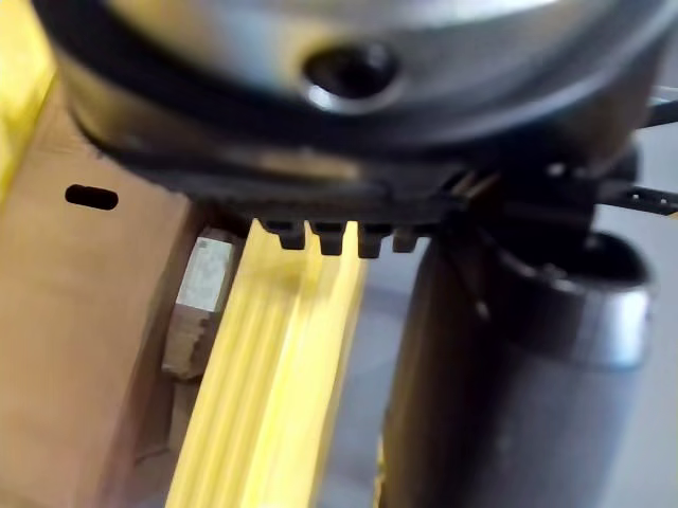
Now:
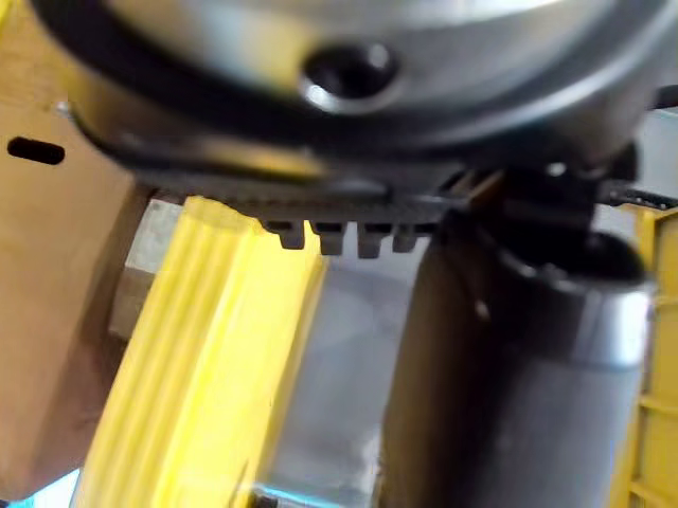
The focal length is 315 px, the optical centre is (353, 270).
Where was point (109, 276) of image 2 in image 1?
[162, 315]
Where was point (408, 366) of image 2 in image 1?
on the gripper
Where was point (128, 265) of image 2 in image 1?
[179, 302]
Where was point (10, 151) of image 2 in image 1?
[67, 199]
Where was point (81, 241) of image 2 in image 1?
[135, 283]
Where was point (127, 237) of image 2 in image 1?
[178, 276]
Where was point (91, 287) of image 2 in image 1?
[146, 327]
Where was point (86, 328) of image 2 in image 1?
[142, 368]
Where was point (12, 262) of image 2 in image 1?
[70, 305]
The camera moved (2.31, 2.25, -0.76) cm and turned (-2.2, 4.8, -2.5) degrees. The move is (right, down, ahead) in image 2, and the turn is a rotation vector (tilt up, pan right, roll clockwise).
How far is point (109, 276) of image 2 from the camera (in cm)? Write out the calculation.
Same point in image 1: (162, 315)
Lens distortion: small
Without the rotation = (162, 315) rotated by (2.2, -4.8, 2.5) degrees = (123, 296)
Parallax in y = 296 - 276 = 20 px
Pixels from centre = 296 - 270 = 26 px
Depth = (focal length * move down - pixels from centre * move ahead) / parallax = (315 * 2.25 - 26 * (-0.76)) / 20 = (708.75 - (-19.76)) / 20 = 728.51 / 20 = 36.4 cm
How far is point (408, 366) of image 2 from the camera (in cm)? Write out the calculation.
Same point in image 1: it moves with the camera, so can't triangulate
Depth: about 6.3 cm
